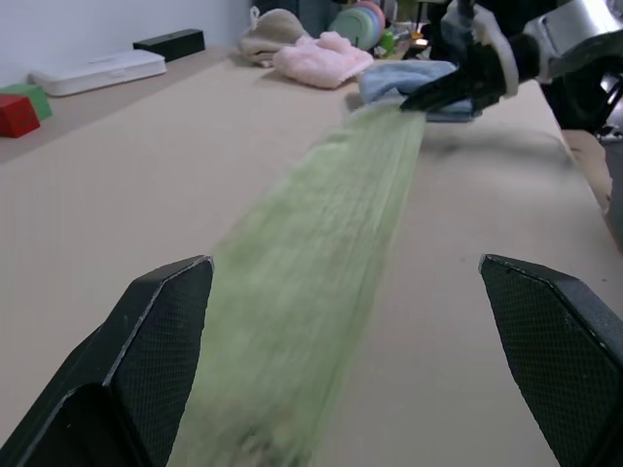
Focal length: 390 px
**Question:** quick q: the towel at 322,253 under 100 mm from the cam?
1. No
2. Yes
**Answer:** 1.

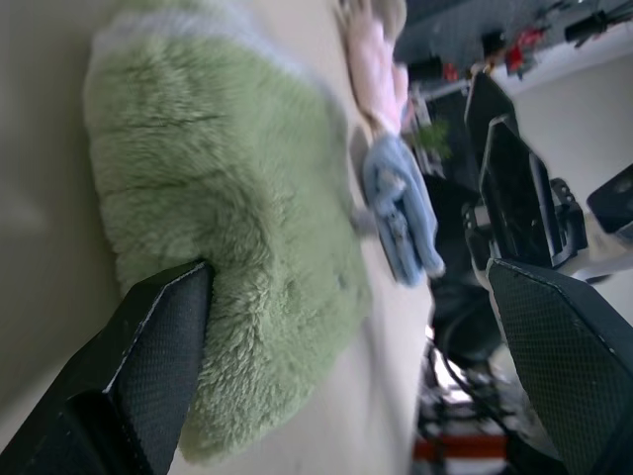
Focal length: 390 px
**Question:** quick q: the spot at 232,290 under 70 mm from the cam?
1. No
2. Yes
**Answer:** 1.

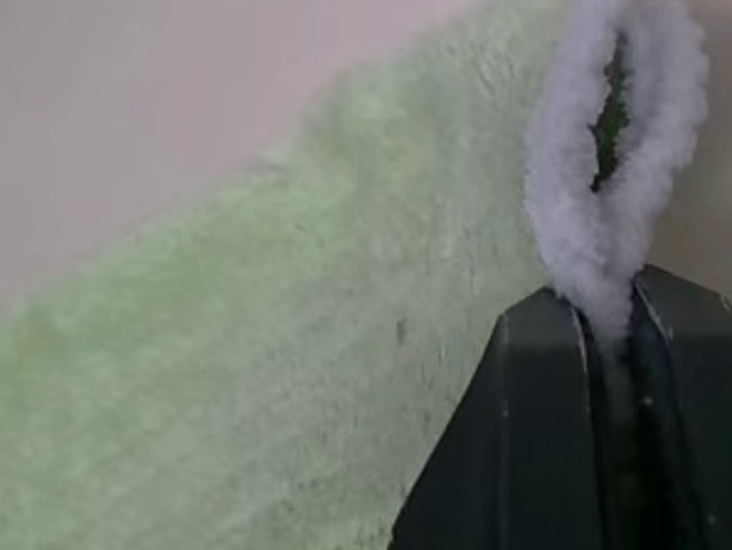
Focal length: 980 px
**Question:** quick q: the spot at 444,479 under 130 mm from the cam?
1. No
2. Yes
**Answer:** 2.

